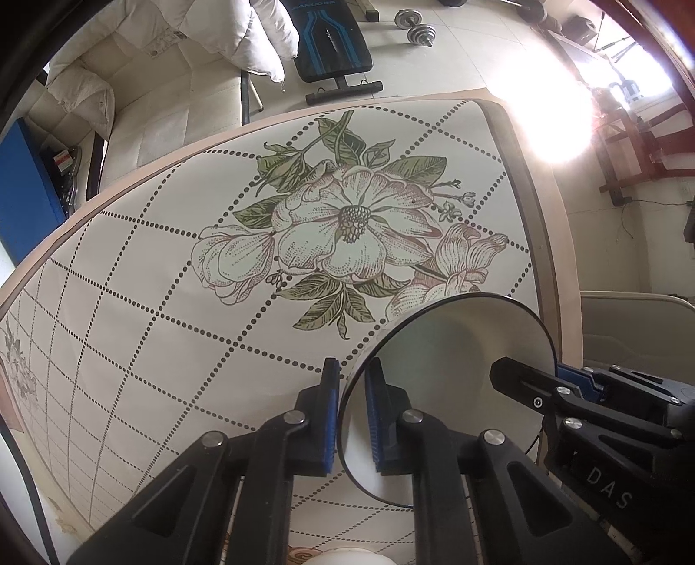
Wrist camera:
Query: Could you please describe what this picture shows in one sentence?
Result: A wide-angle view looks down on a table with a floral, dotted-diamond-patterned covering, with black gripper jaws around a white, dark-rimmed container and a room with seating and dumbbells in the background.
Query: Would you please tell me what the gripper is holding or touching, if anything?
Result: One of the gripper's jaws reaches inside a white, round container with a dark rim, and it appears to be gripping or about to grip its side.
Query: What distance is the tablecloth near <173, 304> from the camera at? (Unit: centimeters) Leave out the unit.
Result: 14.1
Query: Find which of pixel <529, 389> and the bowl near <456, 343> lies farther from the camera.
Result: bowl near <456, 343>
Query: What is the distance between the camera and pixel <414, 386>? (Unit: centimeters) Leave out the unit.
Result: 14.0
